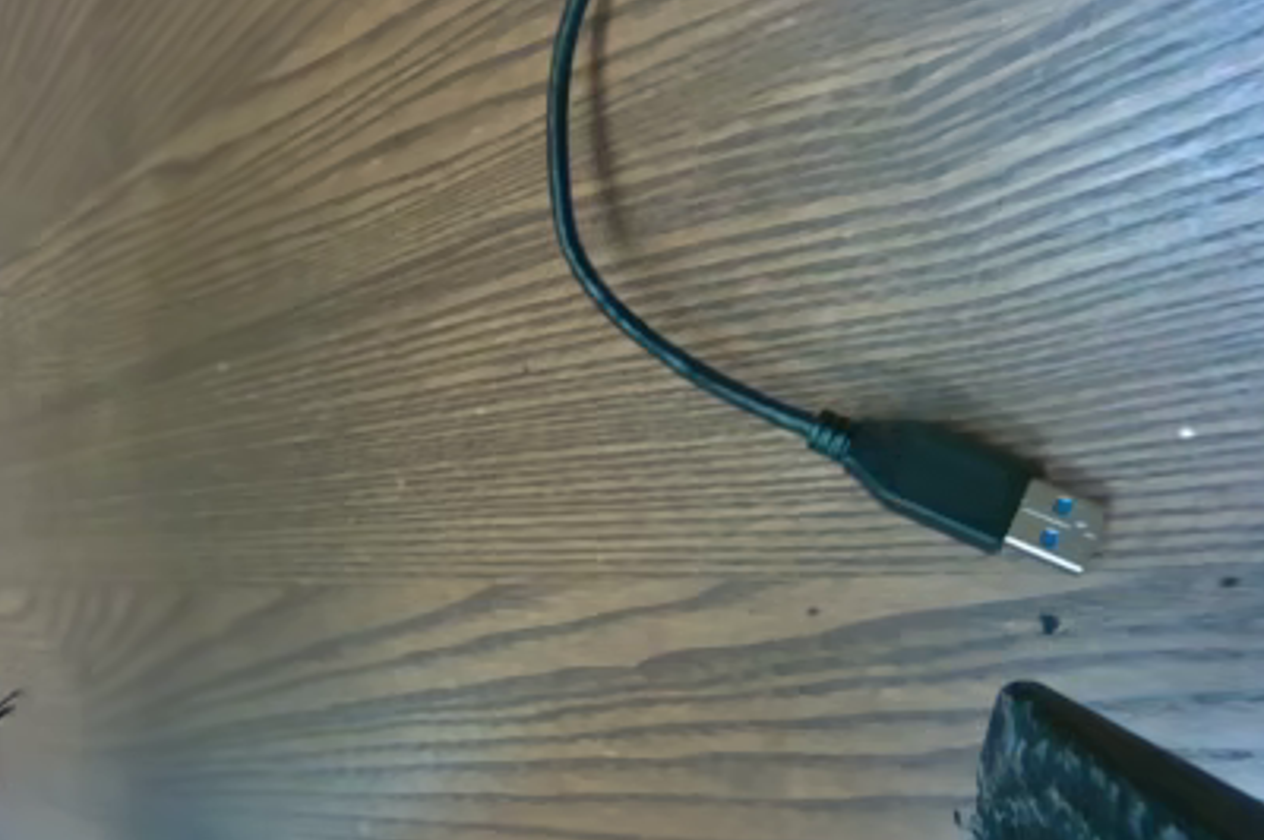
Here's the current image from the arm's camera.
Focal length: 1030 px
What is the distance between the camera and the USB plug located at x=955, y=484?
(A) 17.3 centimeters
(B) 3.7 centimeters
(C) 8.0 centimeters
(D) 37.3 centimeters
(A) 17.3 centimeters
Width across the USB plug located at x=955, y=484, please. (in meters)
0.016 meters
